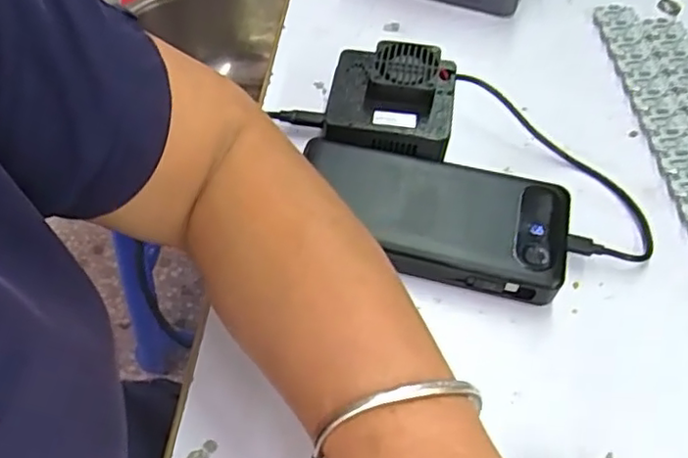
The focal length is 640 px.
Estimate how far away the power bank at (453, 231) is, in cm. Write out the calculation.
Edges: (306, 158), (569, 214)
Physical size ≈ 15.7 cm
Size in pixels = √((569 − 306)² + (214 − 158)²) = 269 px
Distance from the camera = focal length × physical size / size in pixels = 640 × 15.7 / 269 = 37.4 cm
